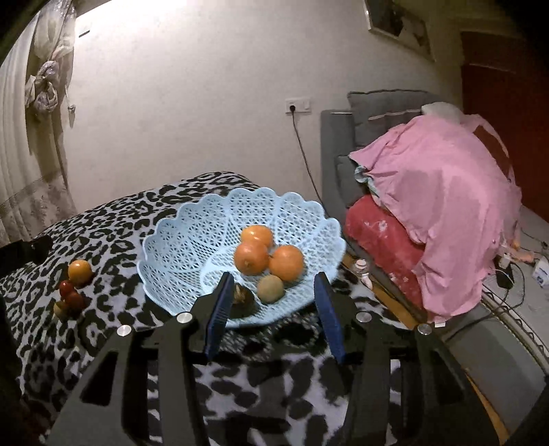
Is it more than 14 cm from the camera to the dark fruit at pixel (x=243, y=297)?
Yes.

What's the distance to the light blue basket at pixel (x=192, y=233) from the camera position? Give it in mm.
271 mm.

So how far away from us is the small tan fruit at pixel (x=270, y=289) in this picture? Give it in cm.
19.6 cm.

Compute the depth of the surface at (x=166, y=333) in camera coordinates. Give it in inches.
2.6 in.

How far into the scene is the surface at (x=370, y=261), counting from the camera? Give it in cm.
109.1 cm.

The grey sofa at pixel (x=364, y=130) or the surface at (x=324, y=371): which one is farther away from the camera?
The grey sofa at pixel (x=364, y=130).

